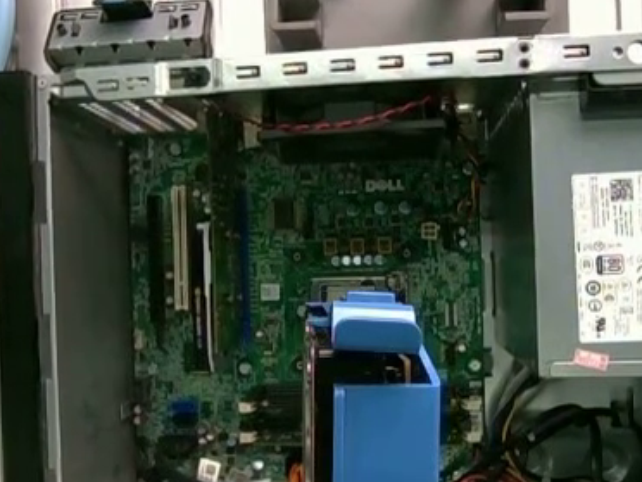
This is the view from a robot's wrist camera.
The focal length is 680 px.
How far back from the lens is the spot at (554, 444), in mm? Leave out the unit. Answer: 454
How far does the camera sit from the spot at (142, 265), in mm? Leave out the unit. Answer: 481
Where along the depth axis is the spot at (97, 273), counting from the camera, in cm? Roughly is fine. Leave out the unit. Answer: 43
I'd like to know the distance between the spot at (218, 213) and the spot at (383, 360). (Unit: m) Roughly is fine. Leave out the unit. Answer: 0.30
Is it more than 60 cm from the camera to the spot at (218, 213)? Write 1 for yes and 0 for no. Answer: 0
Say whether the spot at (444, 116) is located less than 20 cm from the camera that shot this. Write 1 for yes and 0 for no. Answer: 0
